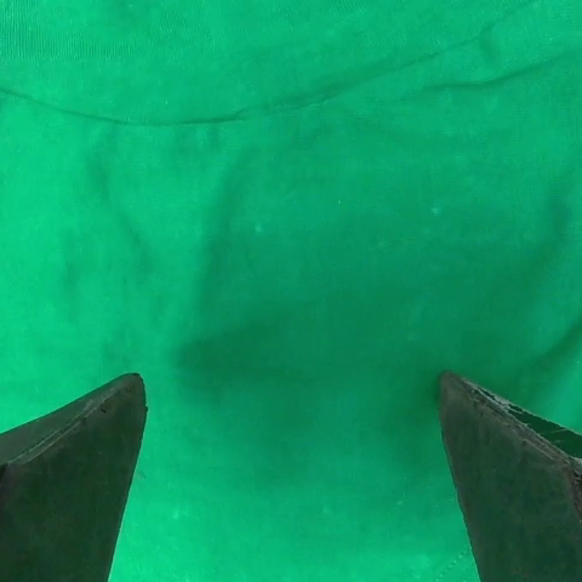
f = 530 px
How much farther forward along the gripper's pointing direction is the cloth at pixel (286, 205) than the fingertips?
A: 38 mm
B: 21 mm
A
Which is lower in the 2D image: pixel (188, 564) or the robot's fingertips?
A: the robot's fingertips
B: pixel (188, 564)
B
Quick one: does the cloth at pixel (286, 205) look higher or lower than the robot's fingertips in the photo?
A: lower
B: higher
B
